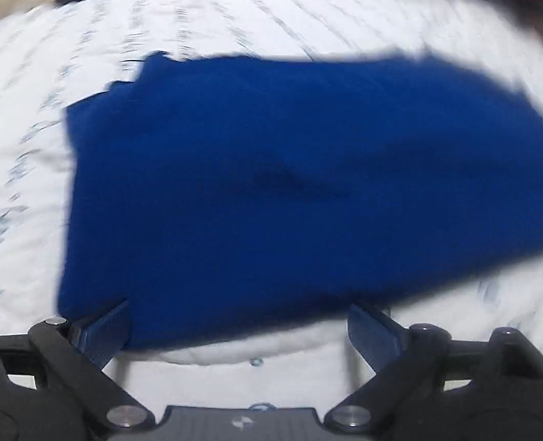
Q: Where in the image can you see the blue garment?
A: column 297, row 189
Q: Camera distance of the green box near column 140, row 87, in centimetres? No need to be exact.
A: Not found
